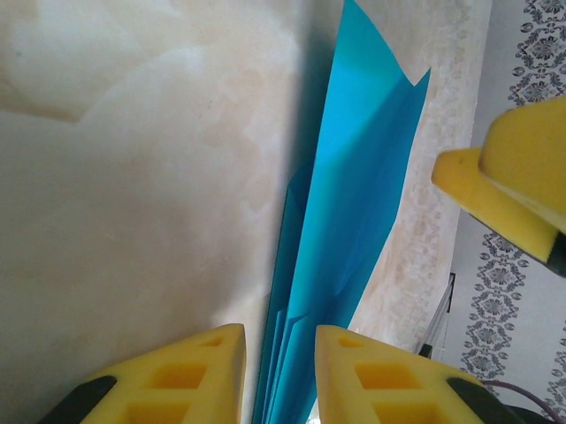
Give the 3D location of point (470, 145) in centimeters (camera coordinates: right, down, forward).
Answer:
(28.4, -10.3, 50.8)

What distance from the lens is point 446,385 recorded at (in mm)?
62

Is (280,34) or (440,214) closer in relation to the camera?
(280,34)

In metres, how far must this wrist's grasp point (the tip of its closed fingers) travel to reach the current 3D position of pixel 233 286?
0.020

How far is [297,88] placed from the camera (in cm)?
11.0

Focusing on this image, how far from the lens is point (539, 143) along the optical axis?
2.66 inches

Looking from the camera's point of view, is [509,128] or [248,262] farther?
[248,262]

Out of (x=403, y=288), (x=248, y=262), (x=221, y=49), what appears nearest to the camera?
(x=221, y=49)

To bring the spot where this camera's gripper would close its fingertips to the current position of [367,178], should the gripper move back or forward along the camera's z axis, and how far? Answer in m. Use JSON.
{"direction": "forward", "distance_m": 0.046}

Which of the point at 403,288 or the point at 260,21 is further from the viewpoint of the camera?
the point at 403,288

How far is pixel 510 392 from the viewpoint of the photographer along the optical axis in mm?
608

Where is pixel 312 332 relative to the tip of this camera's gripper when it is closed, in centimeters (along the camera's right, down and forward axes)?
(1.2, 0.9, 3.3)

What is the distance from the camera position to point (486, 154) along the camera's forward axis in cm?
7.7

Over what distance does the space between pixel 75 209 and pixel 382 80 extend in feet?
0.381

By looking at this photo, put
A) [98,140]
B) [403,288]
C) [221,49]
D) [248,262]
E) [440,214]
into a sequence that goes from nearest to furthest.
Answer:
[98,140] → [221,49] → [248,262] → [403,288] → [440,214]

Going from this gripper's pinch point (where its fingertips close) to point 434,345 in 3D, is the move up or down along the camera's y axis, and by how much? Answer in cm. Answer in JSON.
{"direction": "down", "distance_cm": 17.1}

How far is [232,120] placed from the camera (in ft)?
0.290

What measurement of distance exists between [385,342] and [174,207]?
24.1cm

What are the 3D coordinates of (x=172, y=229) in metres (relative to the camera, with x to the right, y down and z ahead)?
(-0.023, 0.003, 0.078)

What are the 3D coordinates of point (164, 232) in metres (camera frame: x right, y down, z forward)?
(-0.025, 0.004, 0.077)

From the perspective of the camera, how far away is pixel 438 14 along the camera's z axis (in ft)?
0.790

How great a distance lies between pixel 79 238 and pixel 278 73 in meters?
0.070

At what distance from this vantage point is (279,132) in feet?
0.349

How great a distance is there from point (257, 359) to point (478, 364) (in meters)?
0.684

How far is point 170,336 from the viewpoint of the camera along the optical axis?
0.083m

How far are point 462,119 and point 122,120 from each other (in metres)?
0.431

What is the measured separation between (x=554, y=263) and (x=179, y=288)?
16.0 centimetres
